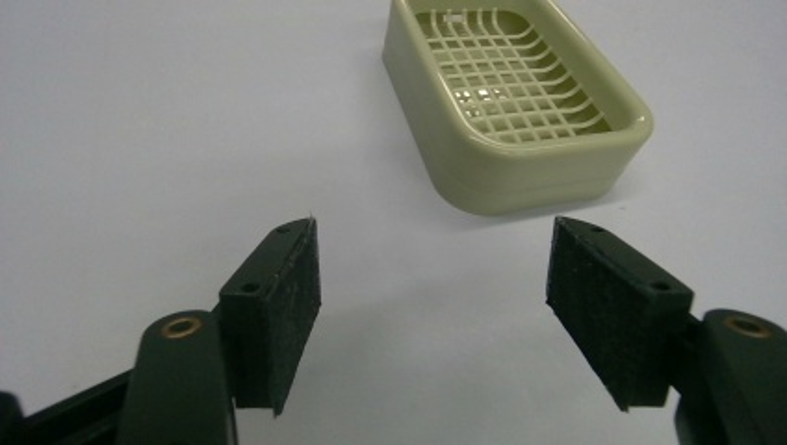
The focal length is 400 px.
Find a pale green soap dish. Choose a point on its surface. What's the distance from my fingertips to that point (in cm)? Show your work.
Where the fingertips would meet: at (428, 249), depth ≈ 11.4 cm
Pale green soap dish: at (531, 121), depth ≈ 17.6 cm
Ahead = object depth - fingertip depth = 17.6 - 11.4 = 6.2 cm
Right of the fingertips ≈ 5.1 cm
Down from the fingertips ≈ -5.2 cm
Total distance = √(ahead² + right² + down²) = √(6.2² + 5.1² + (-5.2)²) = 9.6 cm
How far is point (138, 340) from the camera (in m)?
0.123
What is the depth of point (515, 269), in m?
0.150
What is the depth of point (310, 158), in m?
0.170
